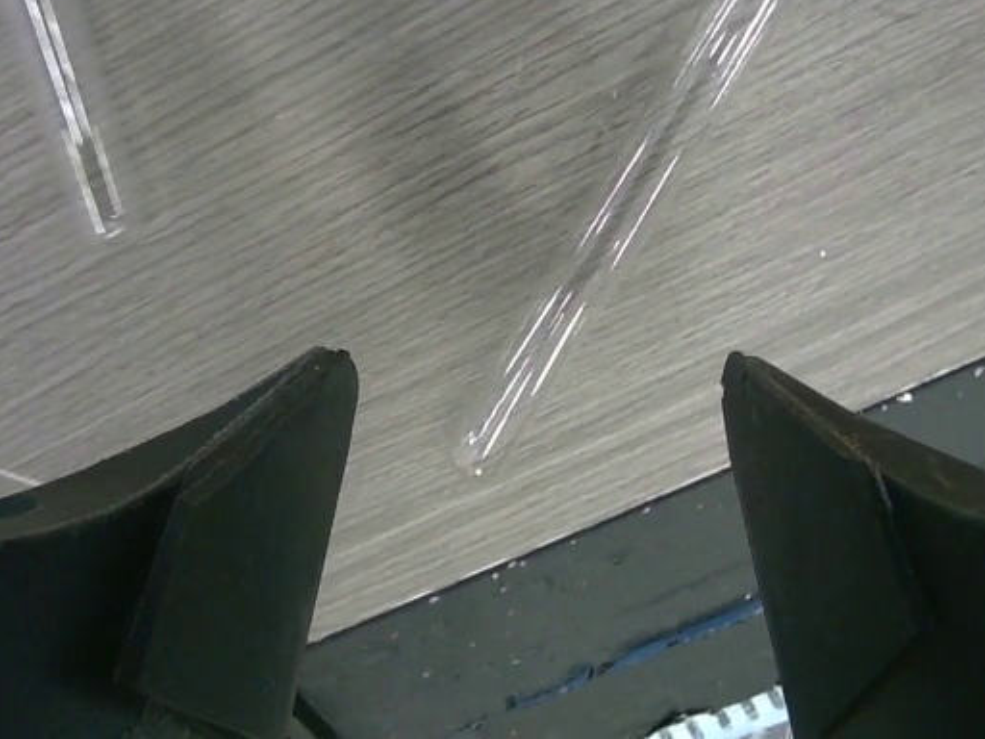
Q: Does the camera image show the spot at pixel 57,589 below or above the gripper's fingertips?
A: below
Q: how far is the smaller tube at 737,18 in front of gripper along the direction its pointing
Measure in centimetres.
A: about 8.4 cm
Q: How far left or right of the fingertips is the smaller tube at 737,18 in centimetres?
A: right: 4.9 cm
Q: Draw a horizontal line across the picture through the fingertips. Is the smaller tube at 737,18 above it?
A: yes
